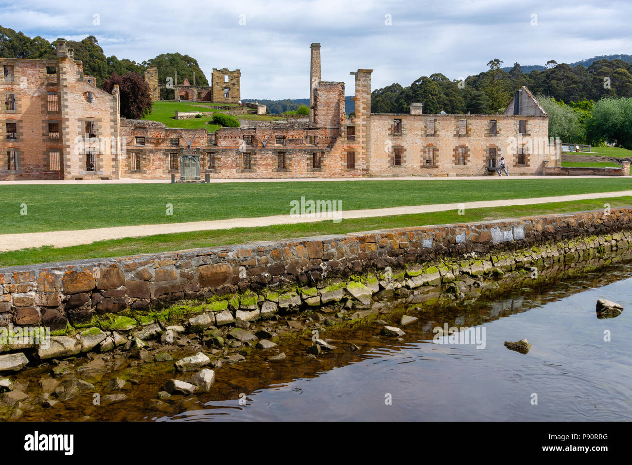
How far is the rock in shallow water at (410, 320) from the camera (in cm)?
1080.5
